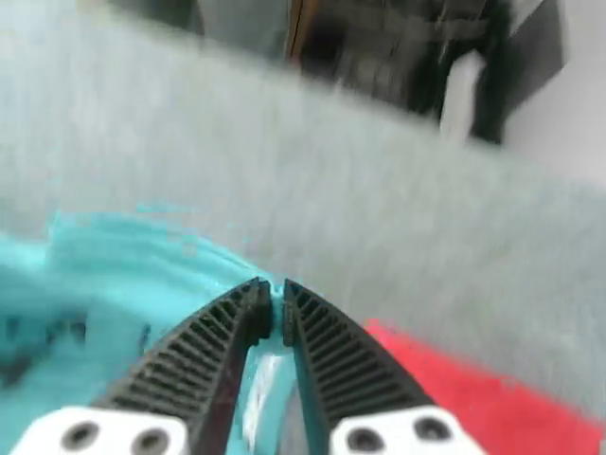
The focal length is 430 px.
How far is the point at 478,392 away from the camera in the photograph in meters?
0.299

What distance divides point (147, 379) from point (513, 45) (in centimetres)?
124.4

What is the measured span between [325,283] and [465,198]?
0.140m

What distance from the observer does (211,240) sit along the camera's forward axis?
31.4cm

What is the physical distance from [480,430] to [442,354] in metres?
0.053

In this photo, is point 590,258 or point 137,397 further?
point 590,258

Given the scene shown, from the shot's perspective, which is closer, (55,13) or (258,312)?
(258,312)

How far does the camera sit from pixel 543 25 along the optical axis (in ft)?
3.245

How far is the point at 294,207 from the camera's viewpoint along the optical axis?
1.089ft

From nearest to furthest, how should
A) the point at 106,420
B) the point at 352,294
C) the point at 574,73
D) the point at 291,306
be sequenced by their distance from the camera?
the point at 106,420
the point at 291,306
the point at 352,294
the point at 574,73

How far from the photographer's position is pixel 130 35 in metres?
0.359

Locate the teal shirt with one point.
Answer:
(96,275)

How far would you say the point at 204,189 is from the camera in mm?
325

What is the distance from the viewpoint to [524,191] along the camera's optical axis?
0.366 metres

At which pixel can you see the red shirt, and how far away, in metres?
(454, 380), 0.300 metres

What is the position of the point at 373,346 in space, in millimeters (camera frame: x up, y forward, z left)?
(-28, 98, -17)

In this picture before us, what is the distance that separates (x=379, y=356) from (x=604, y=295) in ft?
1.129

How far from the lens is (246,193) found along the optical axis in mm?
329

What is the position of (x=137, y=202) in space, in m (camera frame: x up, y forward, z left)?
(0.016, 0.315, 0.117)
